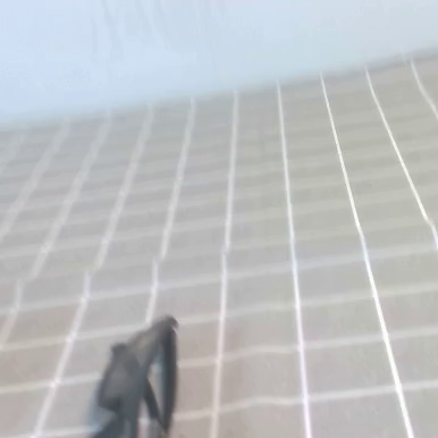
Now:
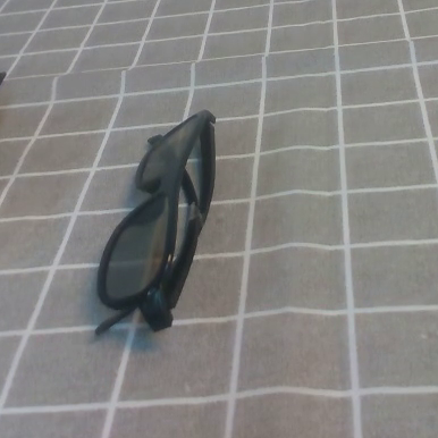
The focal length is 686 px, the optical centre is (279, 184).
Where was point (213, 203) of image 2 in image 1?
[176, 417]
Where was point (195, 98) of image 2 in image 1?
[158, 298]
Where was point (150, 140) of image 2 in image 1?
[113, 348]
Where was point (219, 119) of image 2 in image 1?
[182, 322]
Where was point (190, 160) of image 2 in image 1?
[153, 369]
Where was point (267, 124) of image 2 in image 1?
[228, 325]
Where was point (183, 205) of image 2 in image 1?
[145, 422]
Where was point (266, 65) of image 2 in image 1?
[226, 262]
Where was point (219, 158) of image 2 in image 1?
[182, 365]
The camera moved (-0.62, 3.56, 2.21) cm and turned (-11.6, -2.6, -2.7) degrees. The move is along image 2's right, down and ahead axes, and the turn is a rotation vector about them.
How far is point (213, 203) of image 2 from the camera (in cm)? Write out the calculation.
Match in image 1: (176, 417)
Lens distortion: small
With the camera's turn undone = (176, 417) rotated by (11.6, 2.6, 2.7) degrees = (205, 265)
Parallax in y = 265 - 203 = 62 px
Pixels from centre = 265 - 184 = 81 px
Depth = (focal length * move down - pixels from centre * move ahead) / parallax = (686 * 3.56 - 81 * 2.21) / 62 = (2442.16 - 179.01) / 62 = 2263.15 / 62 = 36.5 cm
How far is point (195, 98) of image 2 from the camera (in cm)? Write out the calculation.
Match in image 1: (158, 298)
Lens distortion: small
With the camera's turn undone = (158, 298) rotated by (11.6, 2.6, 2.7) degrees = (189, 153)
Parallax in y = 153 - 98 = 55 px
Pixels from centre = 153 - 184 = -31 px
Depth = (focal length * move down - pixels from centre * move ahead) / parallax = (686 * 3.56 - (-31) * 2.21) / 55 = (2442.16 - (-68.51)) / 55 = 2510.67 / 55 = 45.6 cm
